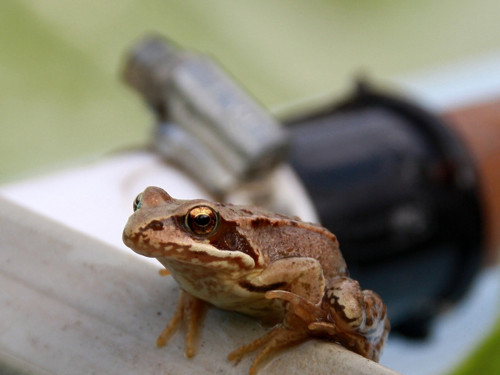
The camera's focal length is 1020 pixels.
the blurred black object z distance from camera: 184 mm
